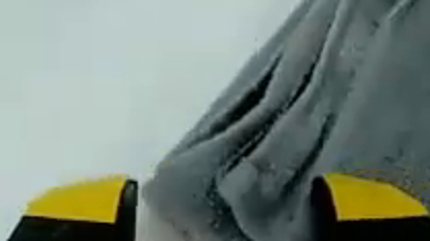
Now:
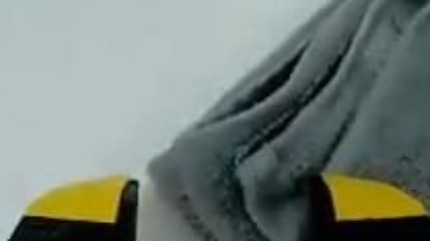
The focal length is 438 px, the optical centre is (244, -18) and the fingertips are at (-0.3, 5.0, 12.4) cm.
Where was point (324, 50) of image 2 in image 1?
[297, 60]
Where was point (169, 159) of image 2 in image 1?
[155, 186]
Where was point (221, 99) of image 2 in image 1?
[198, 123]
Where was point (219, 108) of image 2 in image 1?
[197, 131]
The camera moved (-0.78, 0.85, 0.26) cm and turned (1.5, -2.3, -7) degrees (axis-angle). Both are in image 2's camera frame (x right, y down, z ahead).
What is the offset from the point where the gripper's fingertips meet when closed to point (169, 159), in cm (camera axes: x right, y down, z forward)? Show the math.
Match in image 1: (155, 186)
Lens distortion: too large to triangulate
Estimated depth ≈ 13.8 cm
Right of the camera ≈ -2.5 cm
Down from the camera ≈ 6.0 cm
Offset = (right, down, depth) − fingertips = (-2.5, 6.0, 13.8) − (-0.3, 5.0, 12.4) = (-2.2, 1.0, 1.4) cm
Between the fingers? maybe
